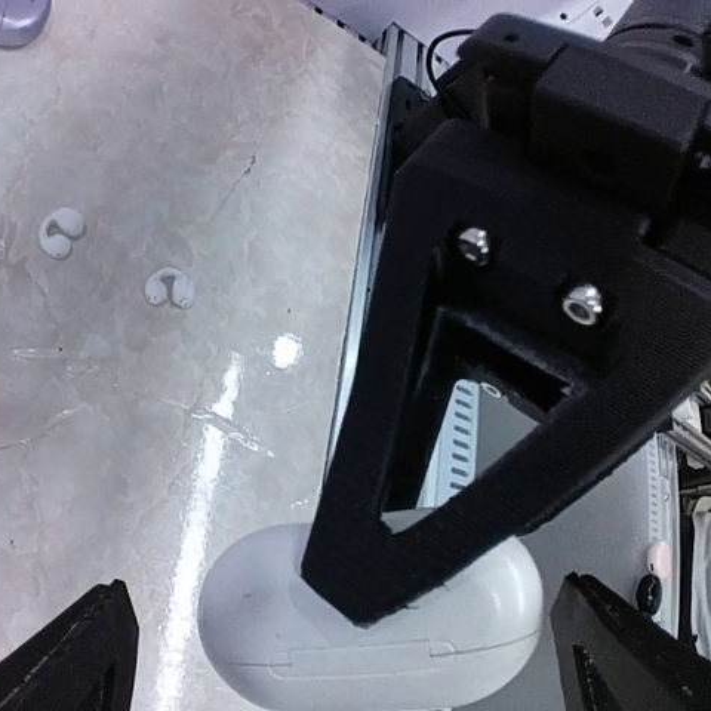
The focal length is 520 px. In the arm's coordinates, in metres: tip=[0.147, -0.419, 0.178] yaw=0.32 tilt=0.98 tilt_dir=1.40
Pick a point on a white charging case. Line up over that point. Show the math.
White charging case: at (277, 643)
Where the gripper would land: (343, 615)
Offset right in the picture ≈ -0.017 m
Offset up in the picture ≈ -0.004 m
Picture right, in the arm's axes = (cos(yaw), sin(yaw)) = (cos(0.32), sin(0.32)) = (0.949, 0.315)
Picture up, in the arm's axes = (-sin(yaw), cos(yaw)) = (-0.315, 0.949)
Move = offset right × picture right + offset up × picture up = -0.017 × (0.949, 0.315) + (-0.004) × (-0.315, 0.949) = (-0.015, -0.009) m
Target = tip + move = (0.147, -0.419) + (-0.015, -0.009) = (0.132, -0.428) m
Distance to move = √((-0.015)² + (-0.009)²) = 0.017 m
Lined up before moving (within 0.02 m)? 0.017 < 0.02, so yes
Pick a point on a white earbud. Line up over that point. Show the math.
White earbud: at (62, 225)
Where the gripper would land: (343, 615)
Offset right in the picture ≈ -0.063 m
Offset up in the picture ≈ 0.170 m
Picture right, in the arm's axes = (cos(yaw), sin(yaw)) = (cos(0.32), sin(0.32)) = (0.949, 0.315)
Picture up, in the arm's axes = (-sin(yaw), cos(yaw)) = (-0.315, 0.949)
Move = offset right × picture right + offset up × picture up = -0.063 × (0.949, 0.315) + 0.170 × (-0.315, 0.949) = (-0.113, 0.141) m
Target = tip + move = (0.147, -0.419) + (-0.113, 0.141) = (0.034, -0.278) m
Distance to move = √((-0.113)² + 0.141²) = 0.181 m
Lined up before moving (within 0.02 m)? 0.181 ≥ 0.02, so no
